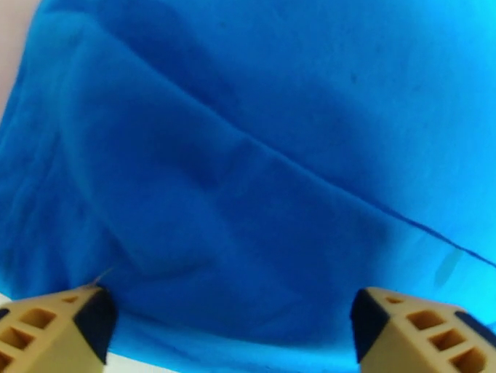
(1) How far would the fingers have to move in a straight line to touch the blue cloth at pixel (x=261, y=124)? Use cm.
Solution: 5.8 cm away.
